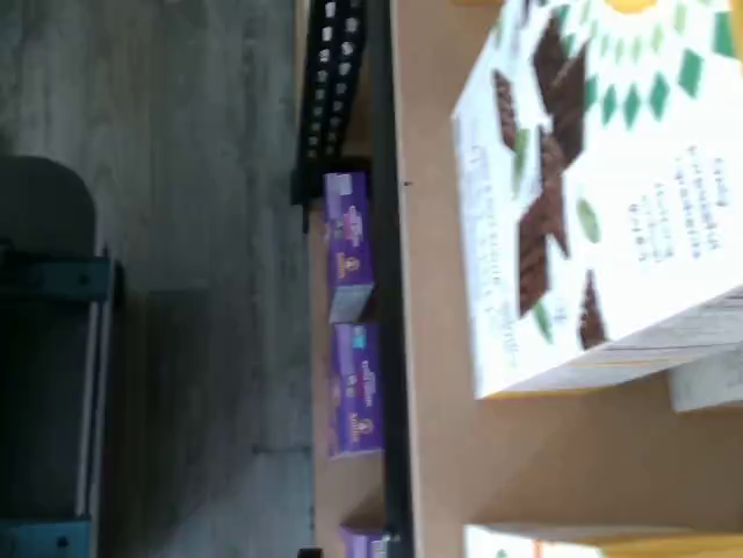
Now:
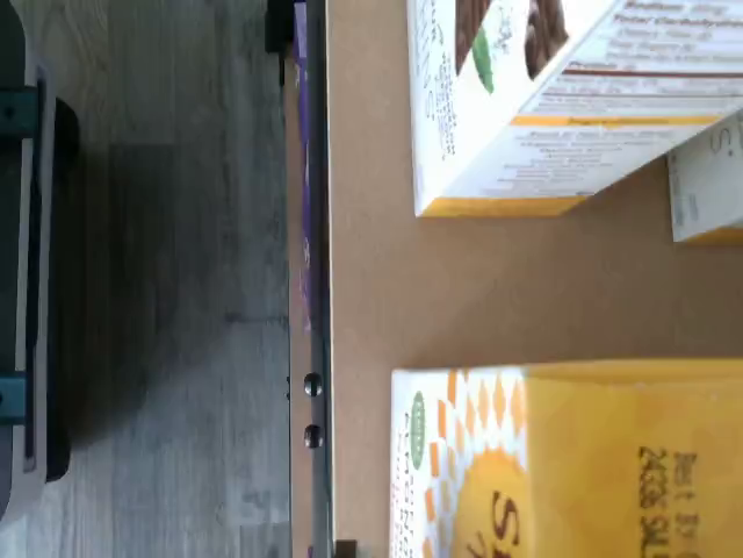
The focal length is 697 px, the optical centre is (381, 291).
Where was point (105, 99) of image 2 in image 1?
[145, 250]
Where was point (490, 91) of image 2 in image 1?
[550, 342]
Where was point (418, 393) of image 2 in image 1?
[501, 550]
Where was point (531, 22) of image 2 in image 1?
[582, 318]
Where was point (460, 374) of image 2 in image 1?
[546, 545]
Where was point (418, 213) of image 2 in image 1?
[478, 396]
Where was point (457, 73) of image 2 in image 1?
[520, 319]
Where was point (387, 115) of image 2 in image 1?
[451, 322]
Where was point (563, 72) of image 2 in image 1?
[604, 349]
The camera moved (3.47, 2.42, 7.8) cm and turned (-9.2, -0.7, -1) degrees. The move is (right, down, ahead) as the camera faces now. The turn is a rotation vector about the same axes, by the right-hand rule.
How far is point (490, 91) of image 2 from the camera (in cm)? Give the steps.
Same point in image 1: (550, 342)
Lens distortion: small
Without the rotation = (550, 342) rotated by (9.2, 0.7, 1) degrees = (559, 233)
Parallax in y = 233 - 91 = 142 px
Pixels from centre = 233 - 291 = -58 px
Depth = (focal length * move down - pixels from centre * move ahead) / parallax = (697 * 2.42 - (-58) * 7.8) / 142 = (1686.74 - (-452.4)) / 142 = 2139.14 / 142 = 15.1 cm
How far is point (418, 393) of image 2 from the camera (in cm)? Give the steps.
Same point in image 1: (501, 550)
Lens distortion: small
Without the rotation = (501, 550) rotated by (9.2, 0.7, 1) degrees = (501, 431)
Parallax in x = 501 - 418 = 83 px
Pixels from centre = 501 - 381 = 120 px
Depth = (focal length * move right - pixels from centre * move ahead) / parallax = (697 * 3.47 - 120 * 7.8) / 83 = (2418.59 - 936) / 83 = 1482.59 / 83 = 17.9 cm
